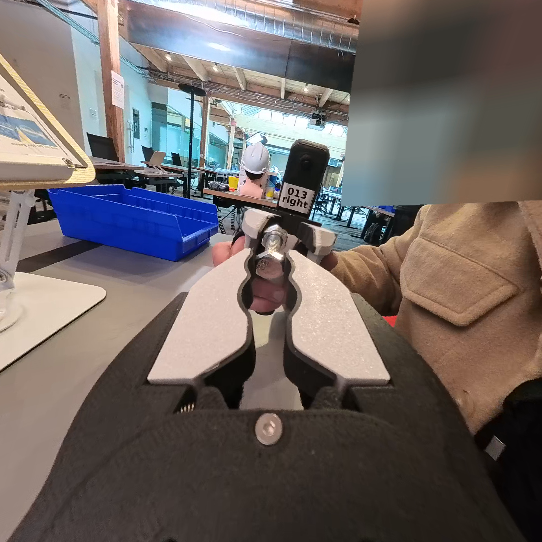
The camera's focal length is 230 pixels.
Q1. depth from camera for the point at (55, 22)
A1. 175.8 in

Q2. Estimate how far from the lens the point at (247, 21) is.
A2. 113.4 in

Q3. Could you figure out which of the point at (203, 217) and the point at (233, 459) is farther away?
A3. the point at (203, 217)

Q4. Can you see whether the point at (300, 219) or the point at (111, 499) is farther from the camera?
A4. the point at (300, 219)

Q5. what is distance between the point at (55, 22) and the point at (211, 368)
A5. 307.7 in

Q6. From the camera, how far is the point at (211, 368)?
A6. 2.6 in

